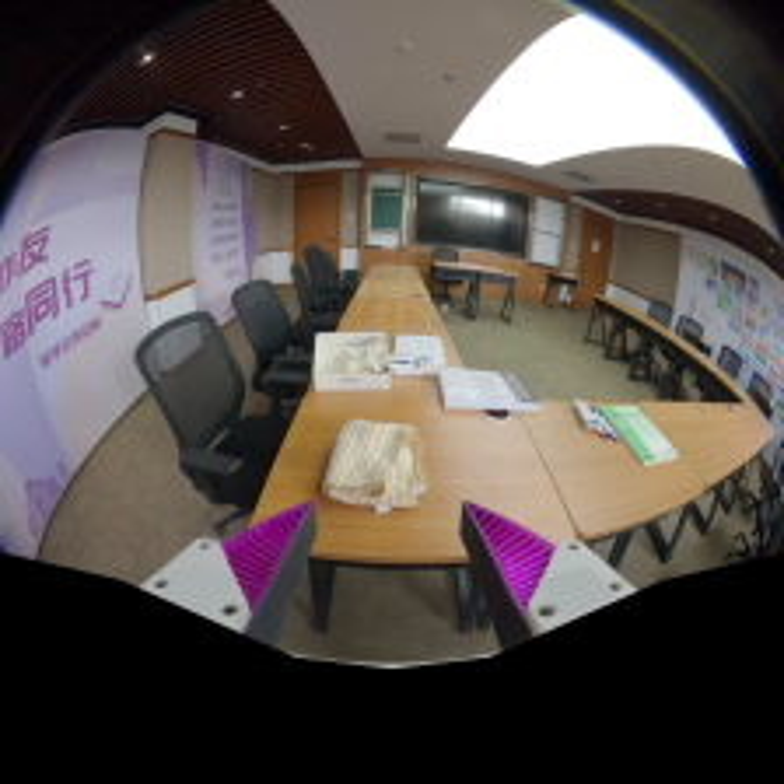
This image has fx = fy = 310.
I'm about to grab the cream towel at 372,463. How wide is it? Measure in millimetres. 179
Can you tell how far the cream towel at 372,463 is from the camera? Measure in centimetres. 53.1
